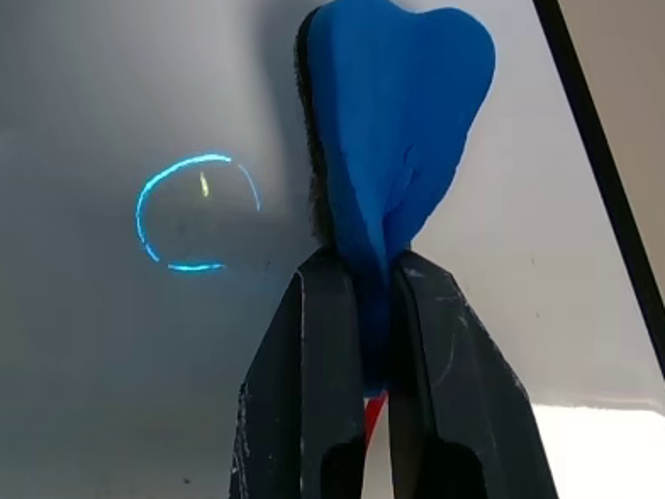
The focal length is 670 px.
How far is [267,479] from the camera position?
0.075 metres

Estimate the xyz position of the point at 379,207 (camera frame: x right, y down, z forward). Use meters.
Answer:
(0.008, -0.007, 0.117)

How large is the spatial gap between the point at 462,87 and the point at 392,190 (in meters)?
0.024

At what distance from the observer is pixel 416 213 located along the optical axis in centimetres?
12.4

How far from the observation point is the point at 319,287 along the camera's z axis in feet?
0.349

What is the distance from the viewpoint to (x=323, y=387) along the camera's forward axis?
8.6 cm

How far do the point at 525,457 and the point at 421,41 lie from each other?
0.077 metres

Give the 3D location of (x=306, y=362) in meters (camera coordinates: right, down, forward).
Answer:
(-0.004, 0.015, 0.090)

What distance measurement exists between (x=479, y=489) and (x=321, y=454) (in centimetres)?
1.8

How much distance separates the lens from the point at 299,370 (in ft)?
0.296

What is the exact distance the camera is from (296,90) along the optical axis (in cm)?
15.6

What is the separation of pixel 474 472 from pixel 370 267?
0.146 ft

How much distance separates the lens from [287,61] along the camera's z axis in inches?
6.14

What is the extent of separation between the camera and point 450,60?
124 millimetres

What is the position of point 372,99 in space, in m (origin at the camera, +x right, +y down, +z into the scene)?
(0.007, -0.027, 0.118)

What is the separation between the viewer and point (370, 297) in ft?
0.378
